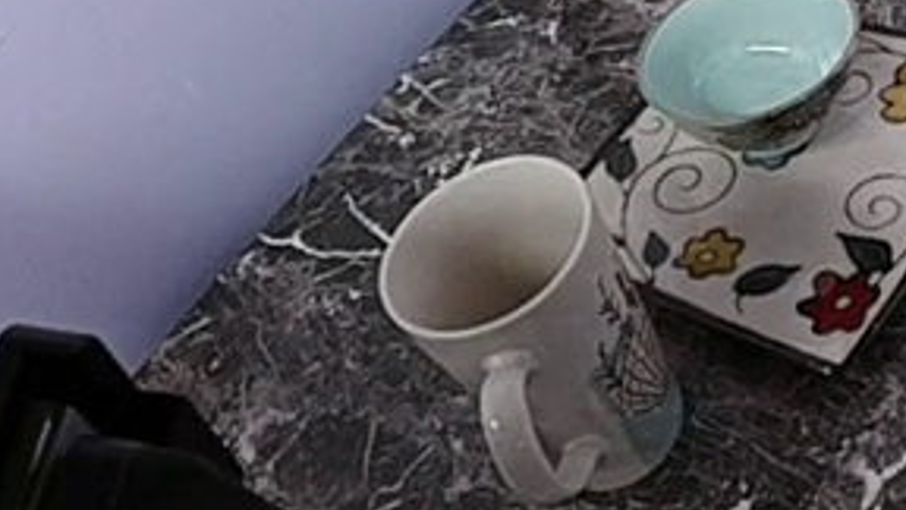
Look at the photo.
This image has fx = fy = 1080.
In this gripper camera view, is the white mug @ (580, 410) too wide to fit between fingers that open to 200mm? Answer yes or no.
No.
On screen, must the white mug @ (580, 410) move down or up to reach the flowered square plate @ (791, 253)?
Up.
Where the small bowl @ (750, 58) currently is, that's where the white mug @ (580, 410) should go; what's the move in the camera's left/right, up/down and forward/back directions?
91mm to the right, then 163mm up, then 155mm forward.
Which way must the flowered square plate @ (791, 253) move to reach the white mug @ (580, 410), left or right?
Left.
